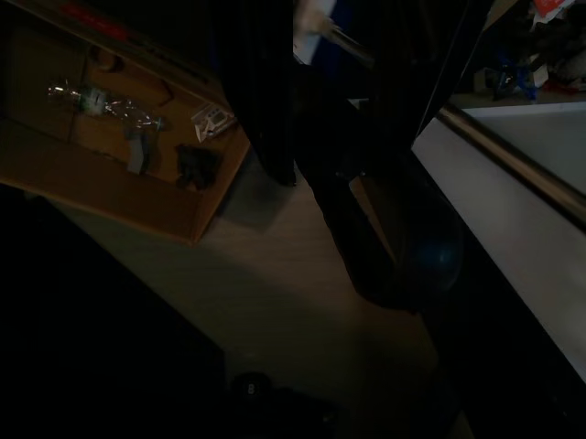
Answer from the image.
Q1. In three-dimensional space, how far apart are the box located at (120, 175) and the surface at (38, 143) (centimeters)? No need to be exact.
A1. about 14cm

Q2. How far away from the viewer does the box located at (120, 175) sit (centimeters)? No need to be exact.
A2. about 69cm

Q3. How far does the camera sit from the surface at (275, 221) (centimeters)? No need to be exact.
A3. about 85cm

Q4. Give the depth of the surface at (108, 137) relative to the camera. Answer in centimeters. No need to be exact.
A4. about 68cm

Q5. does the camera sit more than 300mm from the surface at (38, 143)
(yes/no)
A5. yes

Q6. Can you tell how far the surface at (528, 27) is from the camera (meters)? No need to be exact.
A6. about 0.65m

